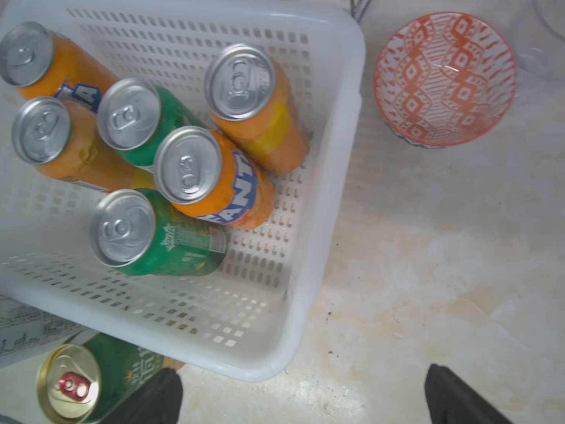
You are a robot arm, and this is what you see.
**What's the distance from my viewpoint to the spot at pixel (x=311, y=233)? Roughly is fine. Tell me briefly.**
In camera coordinates, the spot at pixel (x=311, y=233) has a depth of 0.17 metres.

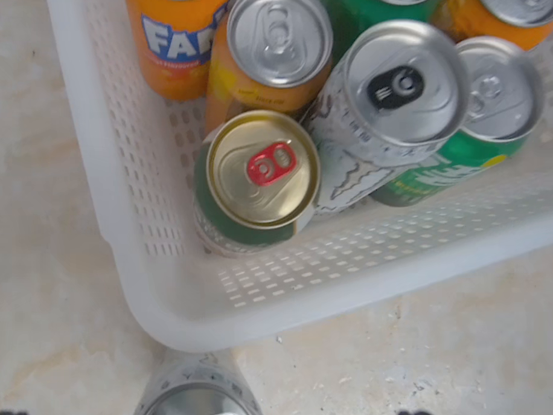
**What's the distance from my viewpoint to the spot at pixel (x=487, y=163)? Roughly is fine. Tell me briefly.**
In camera coordinates, the spot at pixel (x=487, y=163) has a depth of 0.24 metres.

